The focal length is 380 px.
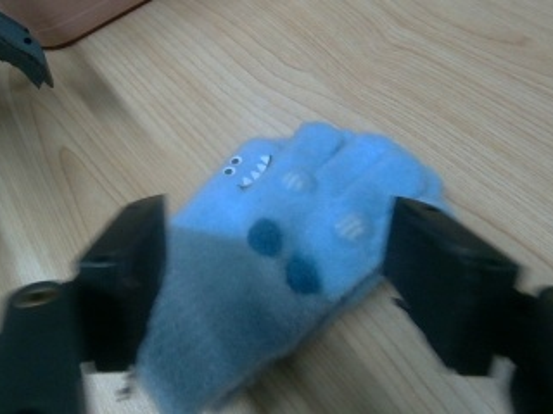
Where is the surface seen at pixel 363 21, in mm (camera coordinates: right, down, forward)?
(50, -108, 224)

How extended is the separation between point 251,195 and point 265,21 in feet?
0.44

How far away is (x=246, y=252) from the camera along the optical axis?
13.6 cm

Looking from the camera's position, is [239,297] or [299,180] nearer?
[239,297]

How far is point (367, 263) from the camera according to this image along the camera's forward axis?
5.37 inches

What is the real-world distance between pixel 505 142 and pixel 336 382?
13.0 cm

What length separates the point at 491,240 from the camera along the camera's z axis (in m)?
0.16

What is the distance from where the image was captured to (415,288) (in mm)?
88

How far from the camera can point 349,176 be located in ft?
0.51

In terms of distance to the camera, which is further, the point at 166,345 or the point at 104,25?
the point at 104,25

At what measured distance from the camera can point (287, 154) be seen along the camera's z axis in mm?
164

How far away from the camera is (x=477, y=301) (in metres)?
0.07

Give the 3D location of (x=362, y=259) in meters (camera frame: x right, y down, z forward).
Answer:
(0.030, 0.019, 0.136)

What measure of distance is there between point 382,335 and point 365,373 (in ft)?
0.05

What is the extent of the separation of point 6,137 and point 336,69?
19.1cm

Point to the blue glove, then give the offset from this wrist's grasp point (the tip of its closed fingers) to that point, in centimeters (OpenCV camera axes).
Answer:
[289,250], offset (0.7, 0.9, 2.4)

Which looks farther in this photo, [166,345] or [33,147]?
[33,147]

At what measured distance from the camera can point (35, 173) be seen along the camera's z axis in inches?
7.43
